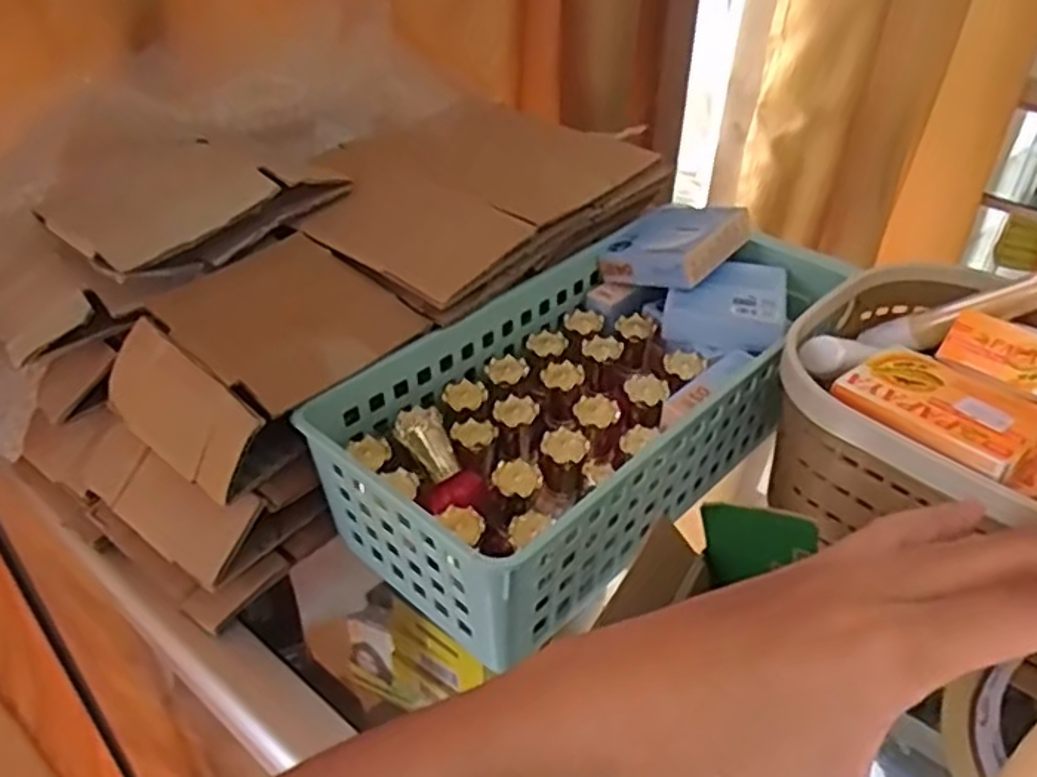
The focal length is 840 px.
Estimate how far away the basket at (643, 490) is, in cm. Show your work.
Edge pixels: (428, 620), (819, 254)
Real span ~ 27.7 cm
Span in pixels = sqrt((819 - 428)**2 + (620 - 254)**2) = 536 px
Distance from the camera = focal length * real span / span in pixels = 840 * 27.7 / 536 = 43.4 cm
